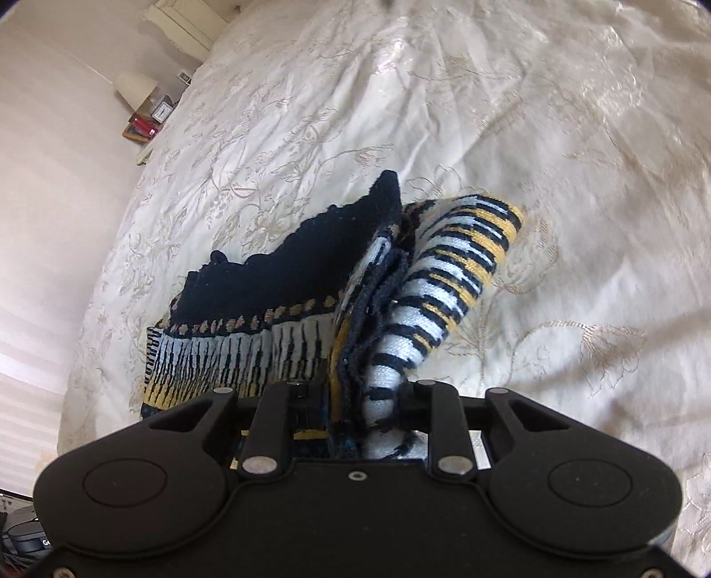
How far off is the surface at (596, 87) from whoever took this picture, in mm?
178 mm.
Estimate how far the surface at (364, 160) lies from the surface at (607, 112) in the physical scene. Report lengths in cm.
21.7 cm.
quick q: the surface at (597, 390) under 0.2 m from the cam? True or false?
True.
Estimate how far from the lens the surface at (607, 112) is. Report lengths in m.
0.167 m.
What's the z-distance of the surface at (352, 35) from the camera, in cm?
45.0 cm.
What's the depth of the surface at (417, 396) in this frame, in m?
0.102 m.
